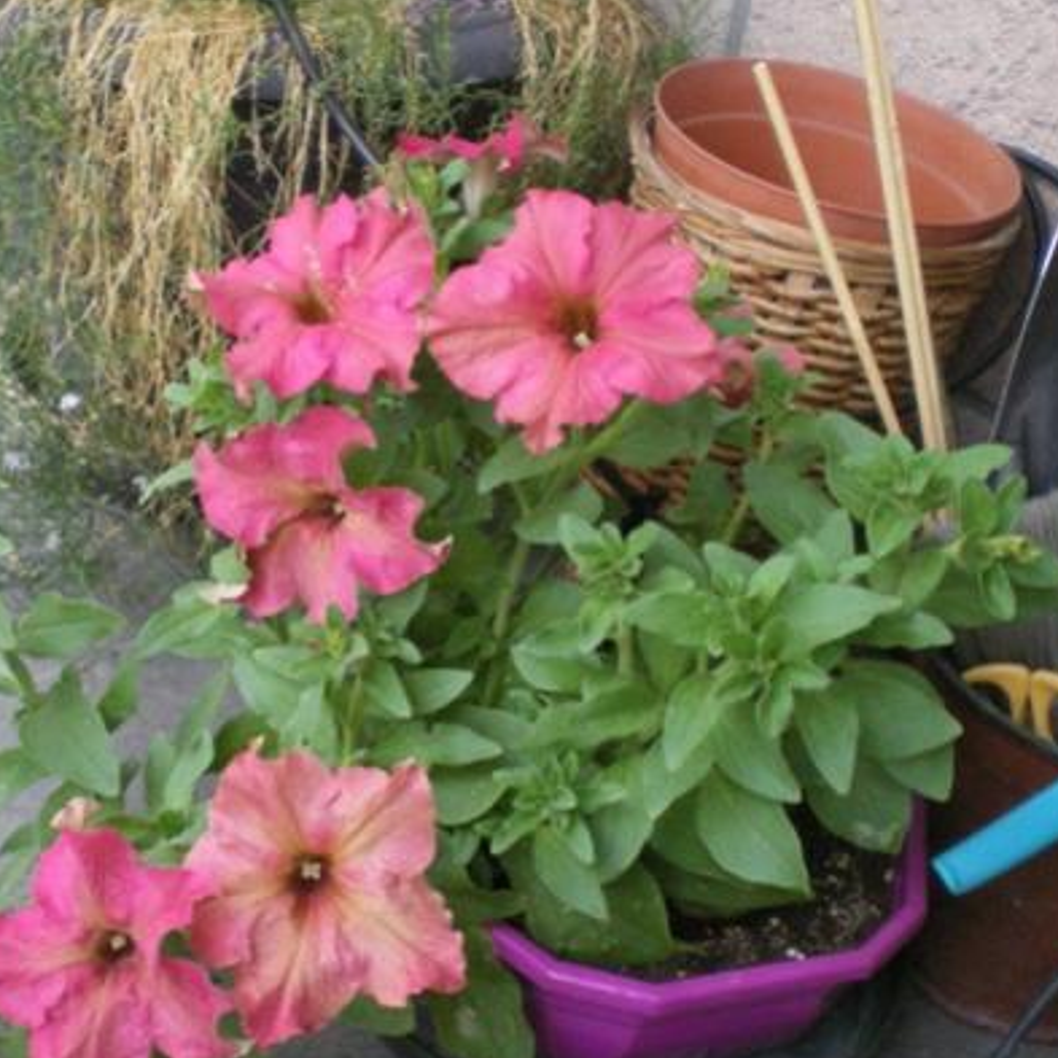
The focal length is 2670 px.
(1) I'm curious how long the orange terracotta planter near (830, 152) is. Report lengths in metres. Return JSON.
Solution: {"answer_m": 0.20}
(2) The garden shears is how far from the camera (metres)? Return JSON.
Solution: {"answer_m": 1.23}
